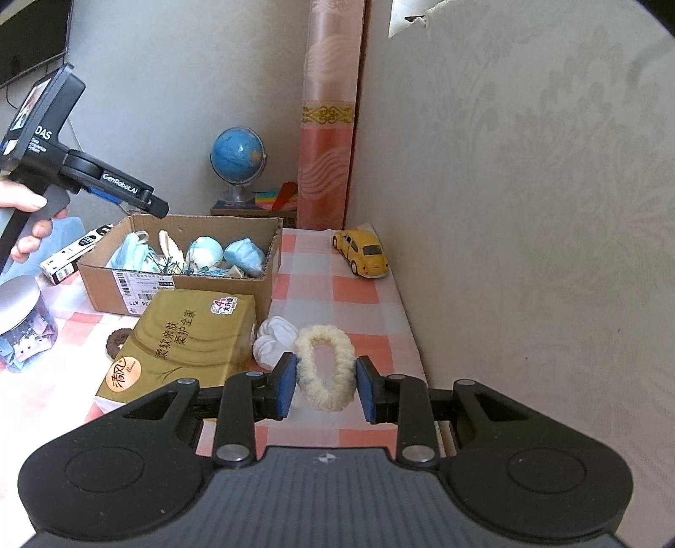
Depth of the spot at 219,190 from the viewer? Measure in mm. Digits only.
1244
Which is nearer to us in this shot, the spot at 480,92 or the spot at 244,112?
spot at 480,92
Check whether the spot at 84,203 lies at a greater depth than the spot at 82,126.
yes
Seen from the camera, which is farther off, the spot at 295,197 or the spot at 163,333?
spot at 295,197
